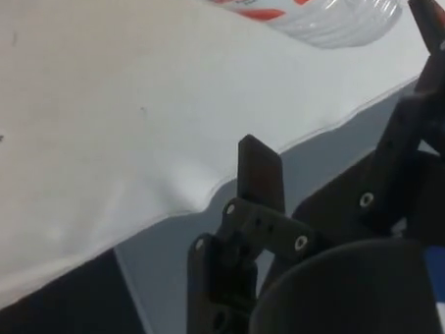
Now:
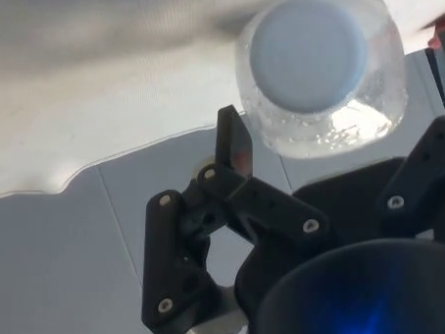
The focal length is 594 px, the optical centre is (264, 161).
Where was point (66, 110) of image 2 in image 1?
[78, 49]
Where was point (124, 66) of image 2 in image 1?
out of view
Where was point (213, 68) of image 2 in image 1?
out of view
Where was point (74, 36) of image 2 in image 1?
out of view
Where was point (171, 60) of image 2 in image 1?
out of view
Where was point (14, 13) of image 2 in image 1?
out of view
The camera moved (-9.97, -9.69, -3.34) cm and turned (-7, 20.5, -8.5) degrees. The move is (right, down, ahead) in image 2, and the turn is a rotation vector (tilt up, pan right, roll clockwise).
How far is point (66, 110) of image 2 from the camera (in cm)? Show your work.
Match in image 1: (78, 49)
Lens distortion: small
With the camera's turn undone = (78, 49) rotated by (7, -20.5, 8.5) degrees = (-180, -113)
Parallax in x = -180 − 66 = -246 px
Pixels from centre = -180 − 264 = -444 px
Depth = (focal length × move right − pixels from centre × move ahead) ÷ parallax = (594 × (-9.97) − (-444) × (-3.34)) ÷ (-246) = (-5922.18 − 1482.96) ÷ (-246) = -7405.14 ÷ (-246) = 30.1 cm
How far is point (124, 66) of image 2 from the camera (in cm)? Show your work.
Match in image 1: out of view, so can't triangulate
Depth by eye ≈ 24.7 cm
